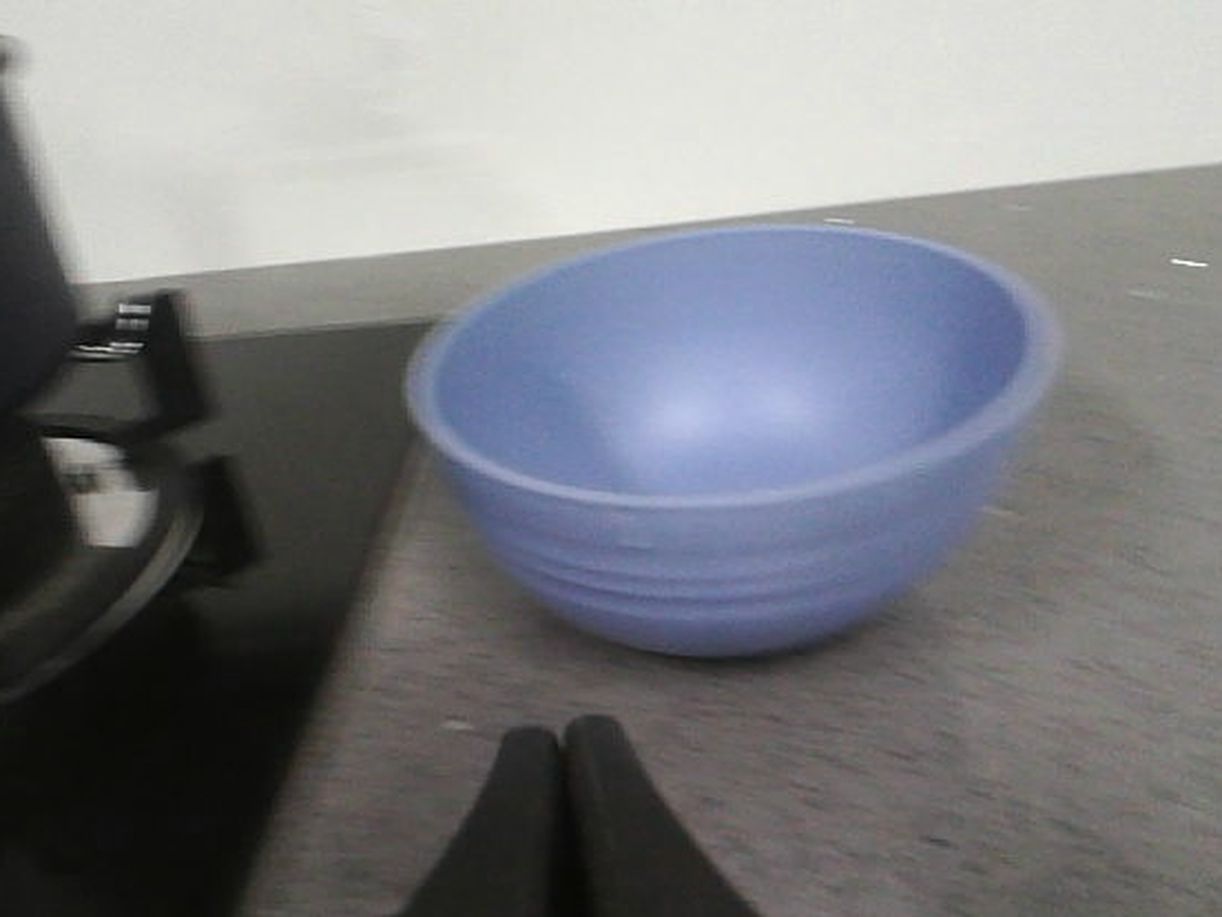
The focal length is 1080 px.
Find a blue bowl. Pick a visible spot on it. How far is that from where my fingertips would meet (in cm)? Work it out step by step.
Where the fingertips would meet: pixel (572, 802), depth ≈ 11.7 cm
Blue bowl: pixel (718, 437), depth ≈ 33.3 cm
Forward = object depth - fingertip depth = 33.3 - 11.7 = 21.6 cm
Right of the fingertips ≈ 4.6 cm
Down from the fingertips ≈ -5.4 cm
Straight-line distance = sqrt(forward^2 + right^2 + down^2) = sqrt(21.6^2 + 4.6^2 + (-5.4)^2) = 22.7 cm
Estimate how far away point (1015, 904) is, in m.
0.21
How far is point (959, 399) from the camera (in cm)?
27.9
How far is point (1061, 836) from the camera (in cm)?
22.1
